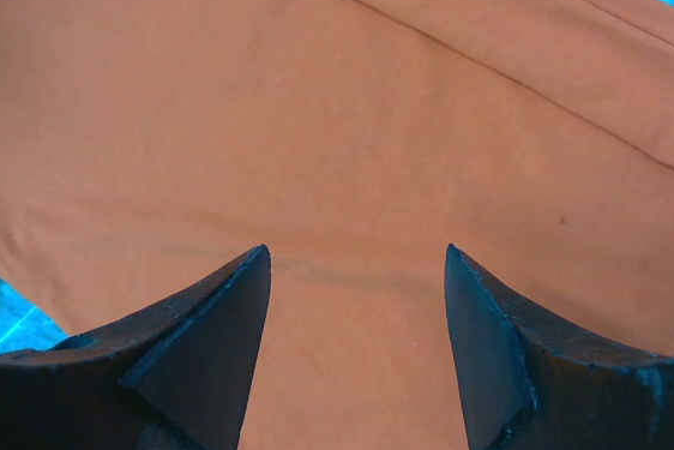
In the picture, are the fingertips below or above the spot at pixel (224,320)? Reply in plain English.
The fingertips appear above the spot at pixel (224,320) in the picture.

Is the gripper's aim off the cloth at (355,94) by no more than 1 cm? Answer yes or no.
No.

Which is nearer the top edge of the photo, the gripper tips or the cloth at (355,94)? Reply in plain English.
The cloth at (355,94) is nearer the top of the photo than the gripper tips.

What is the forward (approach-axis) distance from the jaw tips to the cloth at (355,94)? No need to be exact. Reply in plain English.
Only counting the approach direction, the cloth at (355,94) is forward of the fingertip plane by 12 cm.

